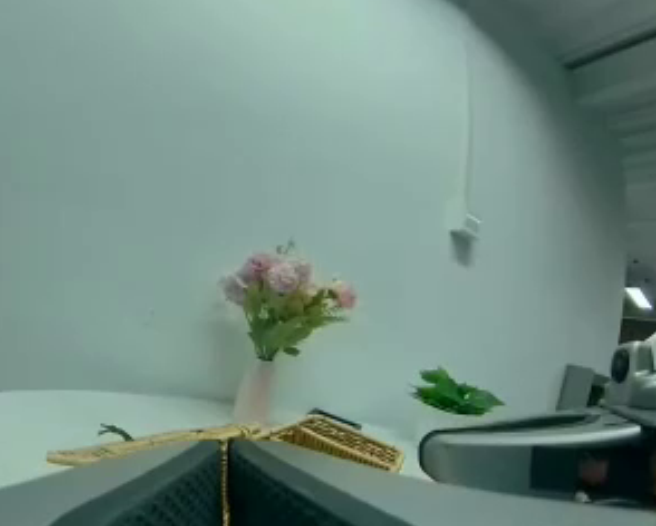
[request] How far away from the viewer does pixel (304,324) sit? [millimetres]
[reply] 581 millimeters
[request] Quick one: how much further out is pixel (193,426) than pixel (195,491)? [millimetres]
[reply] 386 millimeters
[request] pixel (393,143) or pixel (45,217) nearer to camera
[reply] pixel (45,217)
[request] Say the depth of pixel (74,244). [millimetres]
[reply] 502 millimeters
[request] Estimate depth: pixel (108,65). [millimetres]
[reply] 537 millimeters
